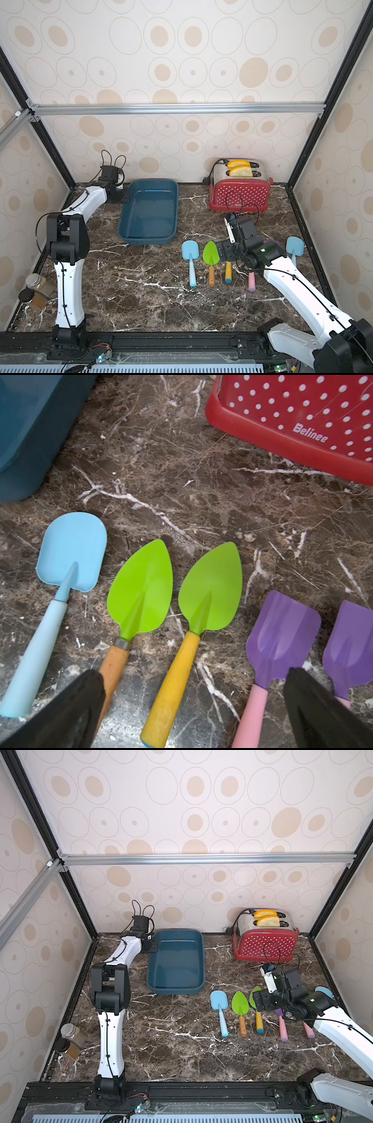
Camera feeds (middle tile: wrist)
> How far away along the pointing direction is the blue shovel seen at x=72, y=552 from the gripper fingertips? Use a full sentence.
The approach depth from the fingertips to the blue shovel seen at x=72, y=552 is about 168 mm.
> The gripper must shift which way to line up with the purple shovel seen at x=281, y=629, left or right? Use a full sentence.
For alignment with the purple shovel seen at x=281, y=629, the direction of travel is right.
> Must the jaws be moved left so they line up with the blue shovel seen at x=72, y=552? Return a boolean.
true
